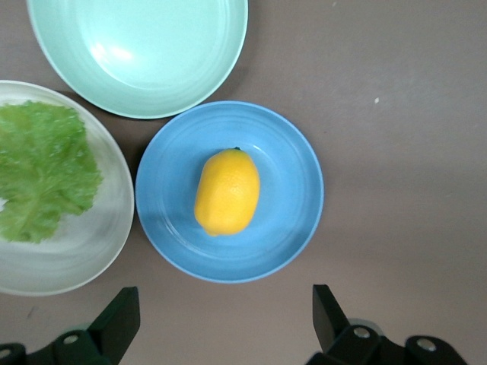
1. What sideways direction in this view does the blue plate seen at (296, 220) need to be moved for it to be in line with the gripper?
Left.
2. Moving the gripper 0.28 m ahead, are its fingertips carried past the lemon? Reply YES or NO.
YES.
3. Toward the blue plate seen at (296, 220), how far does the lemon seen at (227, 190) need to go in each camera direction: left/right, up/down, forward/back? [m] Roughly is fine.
0.07 m to the right, then 0.04 m down, then 0.06 m forward.
